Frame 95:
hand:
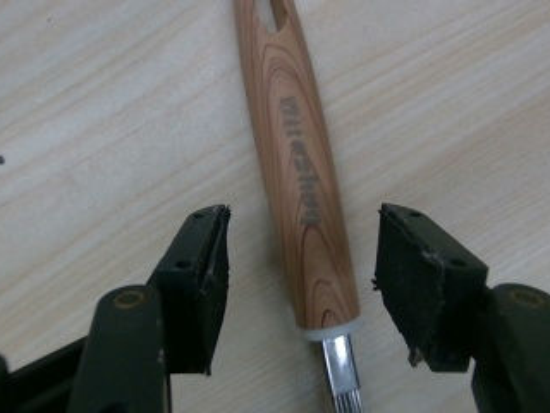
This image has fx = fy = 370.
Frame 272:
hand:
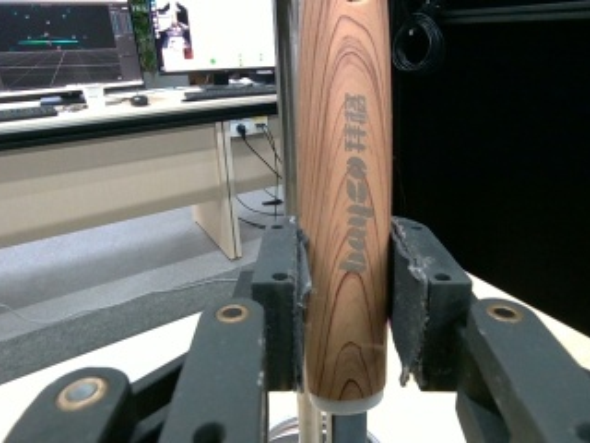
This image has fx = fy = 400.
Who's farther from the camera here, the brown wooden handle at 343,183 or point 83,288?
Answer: I'd go with point 83,288.
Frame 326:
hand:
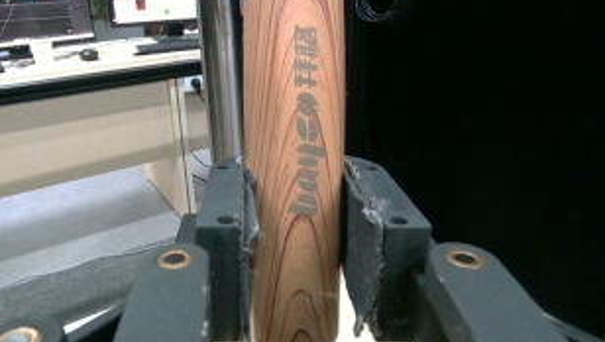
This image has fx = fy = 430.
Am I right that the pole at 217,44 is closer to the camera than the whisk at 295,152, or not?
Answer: no
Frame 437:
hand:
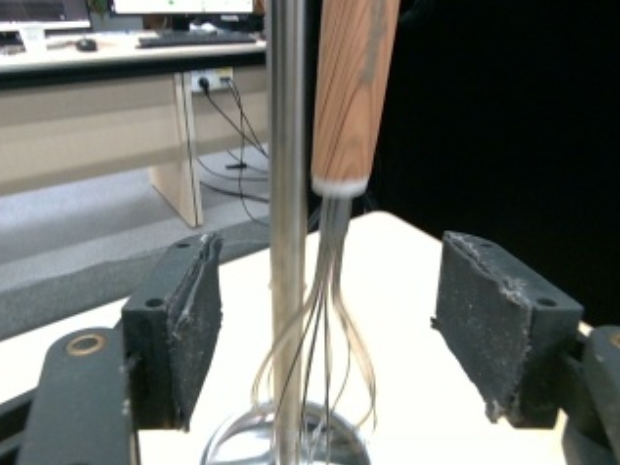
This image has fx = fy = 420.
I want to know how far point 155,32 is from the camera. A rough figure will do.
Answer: Estimated at 1765 mm.
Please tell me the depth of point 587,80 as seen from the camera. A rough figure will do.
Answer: It's 969 mm away.
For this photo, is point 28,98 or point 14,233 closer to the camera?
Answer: I'd say point 28,98.
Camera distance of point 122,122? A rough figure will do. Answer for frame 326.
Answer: 1550 mm, roughly.
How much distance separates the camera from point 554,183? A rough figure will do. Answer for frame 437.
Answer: 1094 mm.
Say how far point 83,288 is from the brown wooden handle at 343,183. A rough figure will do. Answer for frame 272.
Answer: Straight line: 1943 mm.
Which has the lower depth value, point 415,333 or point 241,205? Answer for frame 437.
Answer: Point 415,333, I think.
